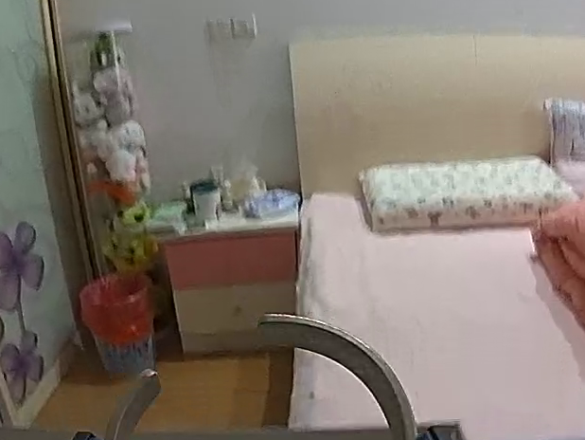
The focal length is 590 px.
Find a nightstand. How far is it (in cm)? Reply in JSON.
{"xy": [234, 267], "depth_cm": 194.5}
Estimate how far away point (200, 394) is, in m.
1.845
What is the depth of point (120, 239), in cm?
208.7
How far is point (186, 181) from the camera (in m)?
2.208
